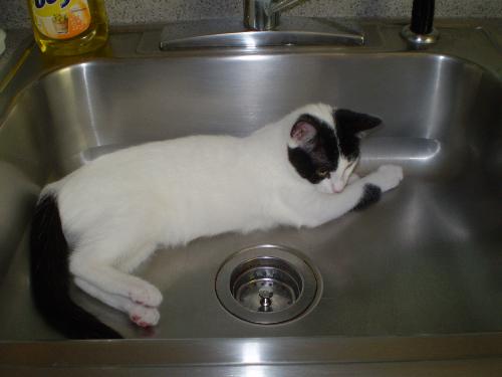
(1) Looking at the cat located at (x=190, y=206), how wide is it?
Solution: 4.4 inches.
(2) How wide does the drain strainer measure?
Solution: 4.3 inches.
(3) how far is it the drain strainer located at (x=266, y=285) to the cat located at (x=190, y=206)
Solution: 4.9 inches.
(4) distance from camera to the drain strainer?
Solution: 33.1 inches.
